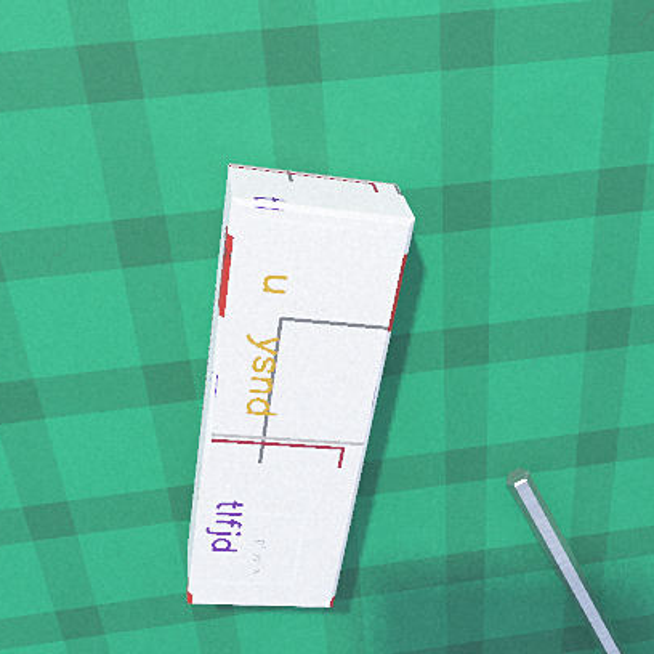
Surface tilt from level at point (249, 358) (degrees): 0°
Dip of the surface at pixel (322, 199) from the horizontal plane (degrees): 90°
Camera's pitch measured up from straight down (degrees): 28°
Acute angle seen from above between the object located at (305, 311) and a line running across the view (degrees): 81°
